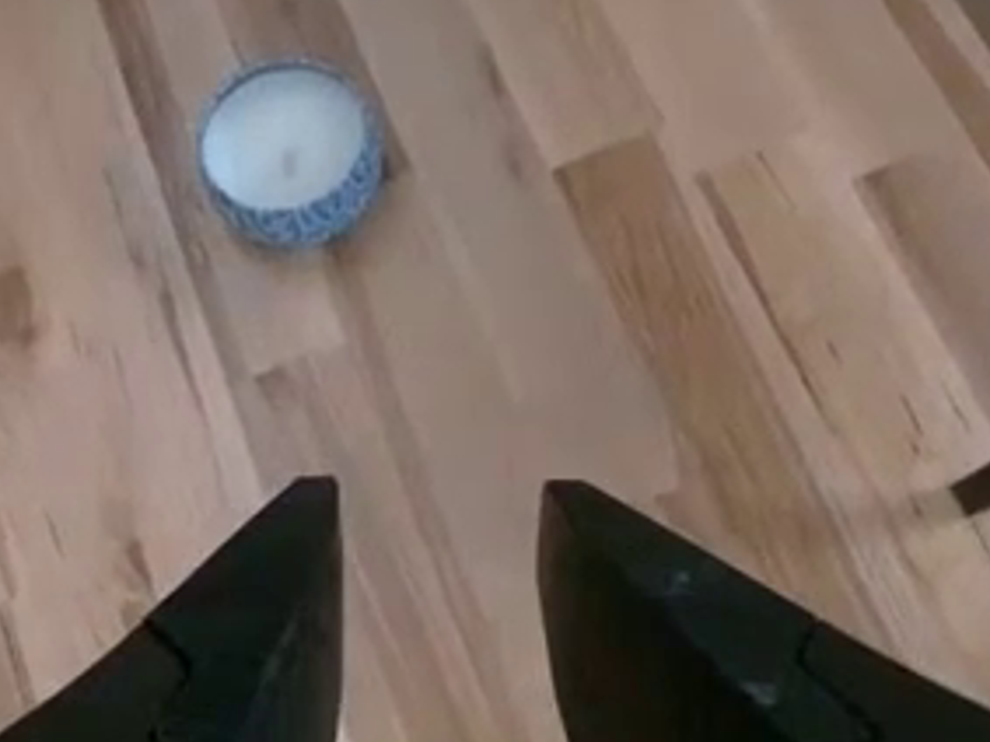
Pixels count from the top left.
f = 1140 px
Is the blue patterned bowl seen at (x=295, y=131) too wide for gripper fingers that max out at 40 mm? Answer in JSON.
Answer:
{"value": true}
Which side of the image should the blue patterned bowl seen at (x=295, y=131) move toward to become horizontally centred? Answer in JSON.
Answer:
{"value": "right"}
